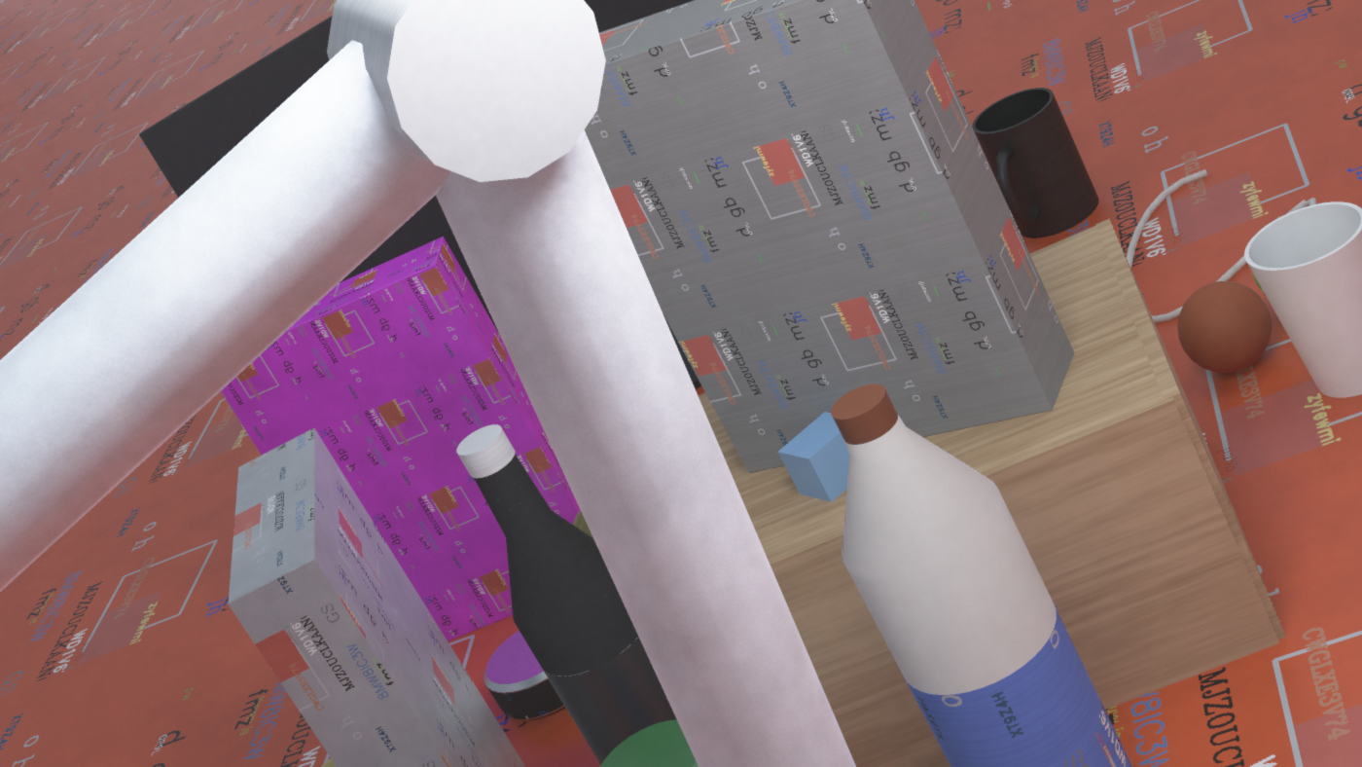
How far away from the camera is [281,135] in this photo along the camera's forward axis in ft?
2.827

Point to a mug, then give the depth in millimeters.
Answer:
(1036, 163), 1932 millimeters

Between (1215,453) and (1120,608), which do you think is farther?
(1215,453)

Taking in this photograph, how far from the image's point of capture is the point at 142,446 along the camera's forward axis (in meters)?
0.873

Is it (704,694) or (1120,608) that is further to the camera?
(1120,608)

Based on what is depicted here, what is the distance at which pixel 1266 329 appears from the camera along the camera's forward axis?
63.25 inches

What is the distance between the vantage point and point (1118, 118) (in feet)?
6.919

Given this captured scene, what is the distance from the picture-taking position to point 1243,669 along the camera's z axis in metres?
1.348

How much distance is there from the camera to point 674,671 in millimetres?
969

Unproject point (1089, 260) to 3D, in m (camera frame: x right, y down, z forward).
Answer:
(0.262, -0.079, 1.477)

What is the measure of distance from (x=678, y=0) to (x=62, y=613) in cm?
86.2

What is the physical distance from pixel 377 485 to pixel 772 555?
52.1 cm

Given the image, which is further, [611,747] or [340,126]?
[611,747]

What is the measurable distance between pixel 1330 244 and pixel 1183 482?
0.327m

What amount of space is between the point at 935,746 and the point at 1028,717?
21.1 centimetres

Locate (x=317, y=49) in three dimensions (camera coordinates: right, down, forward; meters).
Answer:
(-0.301, -0.277, 1.905)

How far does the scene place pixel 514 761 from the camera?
1594 millimetres

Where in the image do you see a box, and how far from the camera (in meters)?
[821, 218], 1.314 meters

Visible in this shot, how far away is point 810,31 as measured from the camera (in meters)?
1.248
